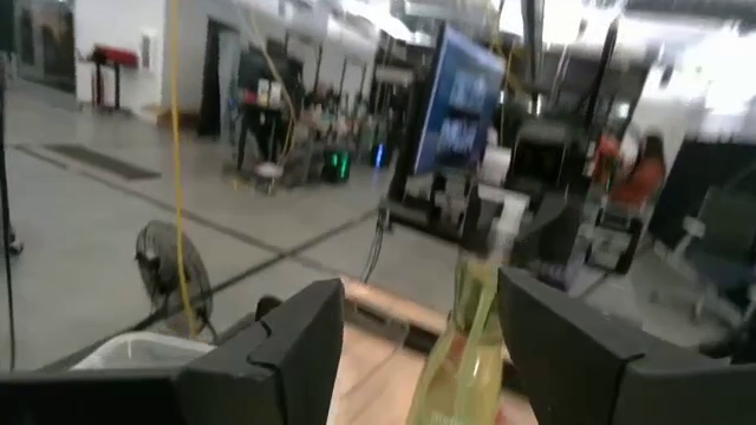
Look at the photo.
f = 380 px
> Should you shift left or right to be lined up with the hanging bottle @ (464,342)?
right
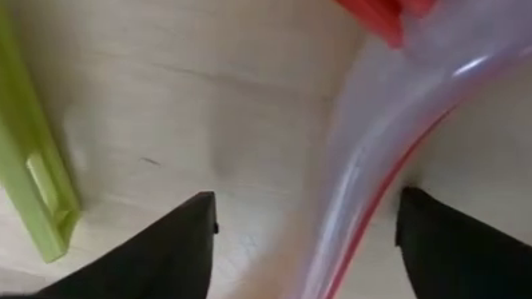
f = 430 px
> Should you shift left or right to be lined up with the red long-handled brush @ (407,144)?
right
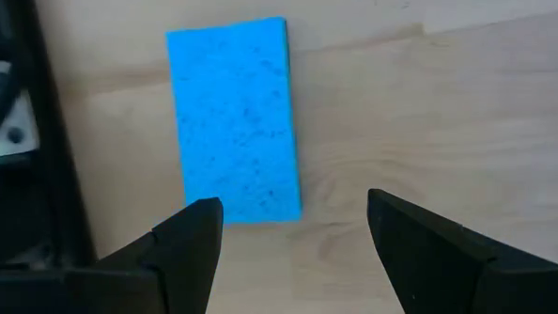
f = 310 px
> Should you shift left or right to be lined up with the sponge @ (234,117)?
left
